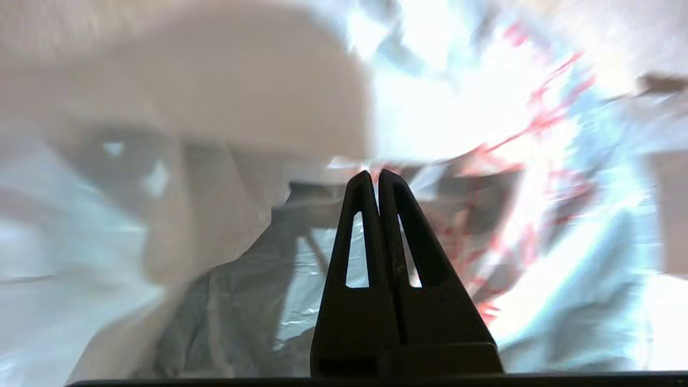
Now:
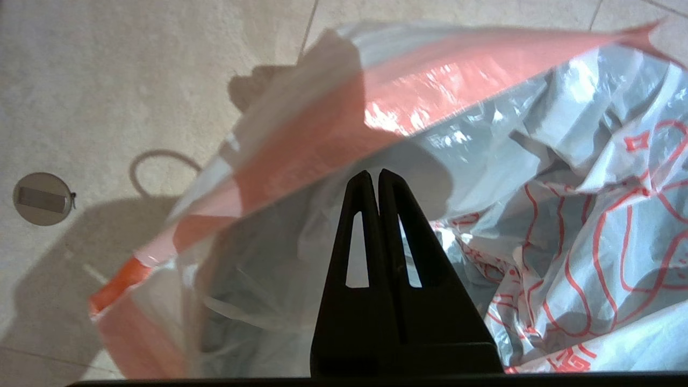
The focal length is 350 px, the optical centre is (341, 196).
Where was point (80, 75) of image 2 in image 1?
out of view
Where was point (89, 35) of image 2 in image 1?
out of view
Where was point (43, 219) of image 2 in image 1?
out of view
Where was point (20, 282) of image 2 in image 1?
out of view
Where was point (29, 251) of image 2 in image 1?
out of view
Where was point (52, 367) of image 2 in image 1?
out of view
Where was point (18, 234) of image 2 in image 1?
out of view
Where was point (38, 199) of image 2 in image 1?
out of view
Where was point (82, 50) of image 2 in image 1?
out of view
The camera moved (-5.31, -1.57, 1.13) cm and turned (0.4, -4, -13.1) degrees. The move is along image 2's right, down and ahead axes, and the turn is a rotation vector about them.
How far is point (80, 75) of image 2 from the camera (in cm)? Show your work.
Same point in image 1: out of view, so can't triangulate
Estimated depth: about 38.5 cm
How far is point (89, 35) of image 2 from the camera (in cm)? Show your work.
Same point in image 1: out of view, so can't triangulate
Estimated depth: about 38.1 cm
